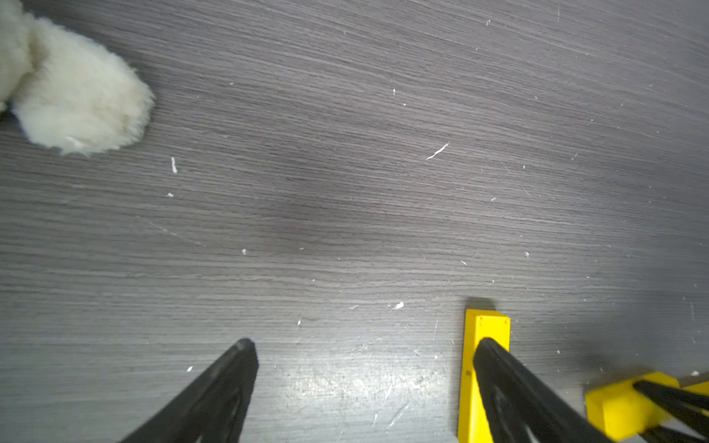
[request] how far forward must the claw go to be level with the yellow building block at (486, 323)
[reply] 6.5 cm.
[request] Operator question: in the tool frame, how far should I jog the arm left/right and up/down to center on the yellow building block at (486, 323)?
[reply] Right: 9.3 cm, then down: 6.0 cm.
